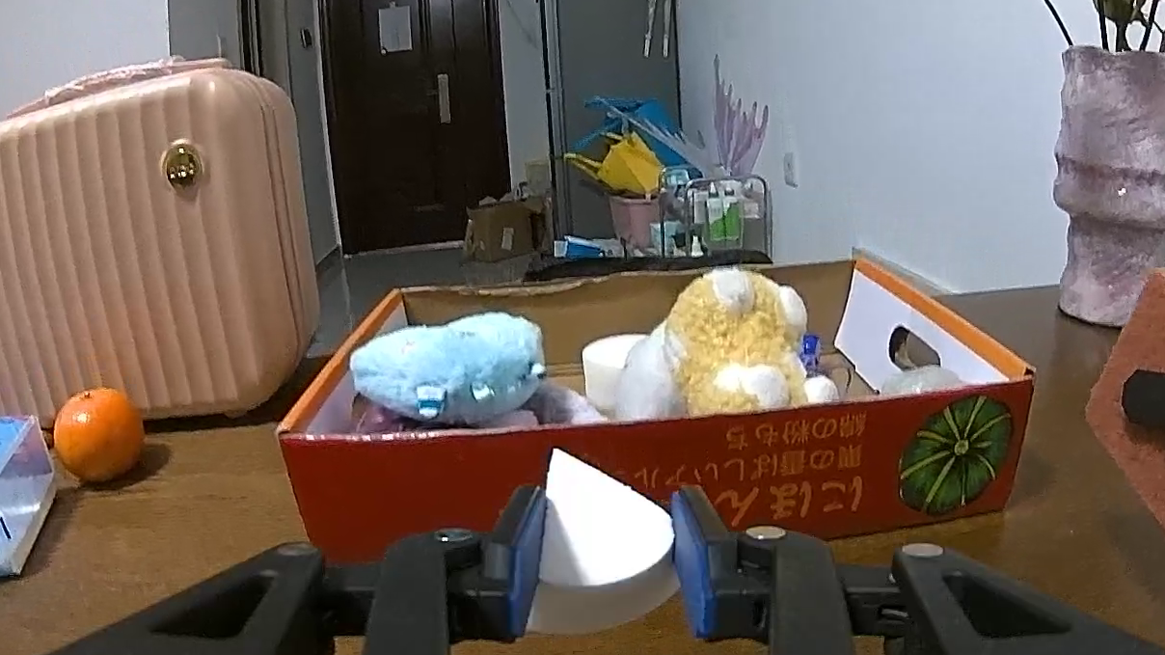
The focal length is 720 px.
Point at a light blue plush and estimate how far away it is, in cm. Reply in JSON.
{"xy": [468, 371], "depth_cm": 29.4}
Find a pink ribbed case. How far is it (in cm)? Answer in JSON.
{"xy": [76, 267], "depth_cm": 38.6}
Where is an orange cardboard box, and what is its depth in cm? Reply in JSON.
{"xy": [864, 463], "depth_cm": 28.5}
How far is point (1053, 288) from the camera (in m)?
0.640
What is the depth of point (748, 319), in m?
0.308
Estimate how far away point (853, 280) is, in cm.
49.4
